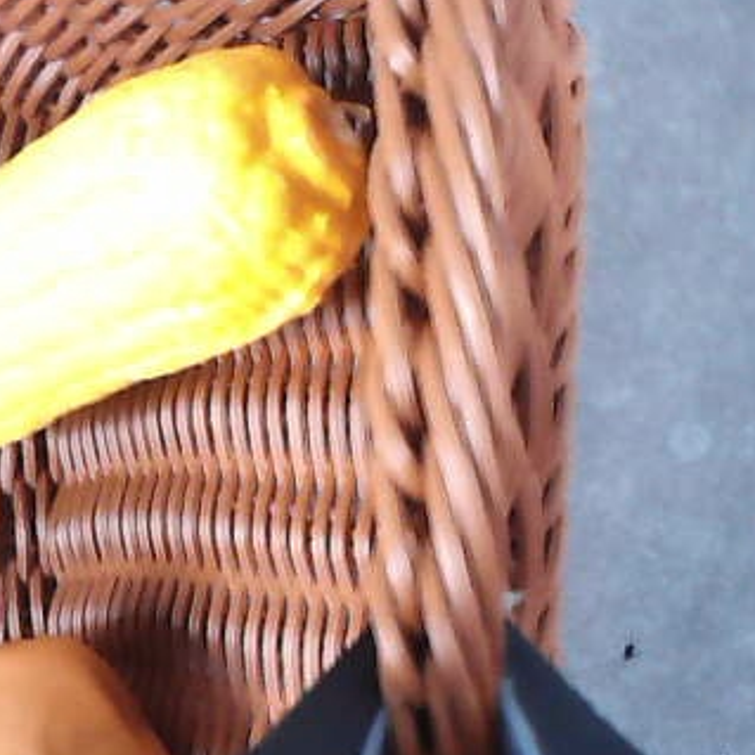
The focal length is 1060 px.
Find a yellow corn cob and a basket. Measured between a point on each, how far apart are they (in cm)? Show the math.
Yellow corn cob: pixel (190, 214), depth ≈ 14.9 cm
Basket: pixel (349, 476), depth ≈ 18.3 cm
Difference in the image plane ≈ 4.2 cm
Depth difference = 18.3 − 14.9 = 3.4 cm
Total distance = √(difference in the image plane² + depth difference²) = √(4.2² + 3.4²) = 5.4 cm
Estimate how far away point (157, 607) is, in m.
0.208
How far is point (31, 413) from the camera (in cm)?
19.1
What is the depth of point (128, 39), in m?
0.222
